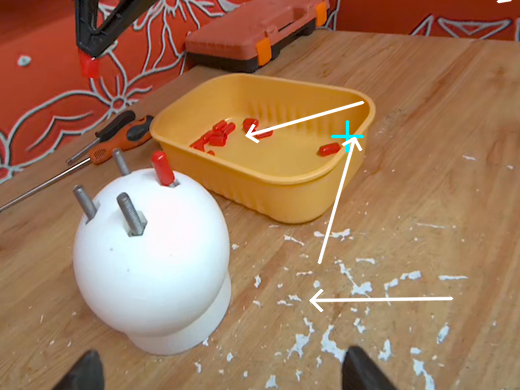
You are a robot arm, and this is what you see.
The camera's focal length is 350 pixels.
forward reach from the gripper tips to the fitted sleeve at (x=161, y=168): 15.5 centimeters
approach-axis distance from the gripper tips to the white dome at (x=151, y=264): 10.8 centimeters
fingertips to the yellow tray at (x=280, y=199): 23.7 centimeters
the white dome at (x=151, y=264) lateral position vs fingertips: 4.2 centimeters left
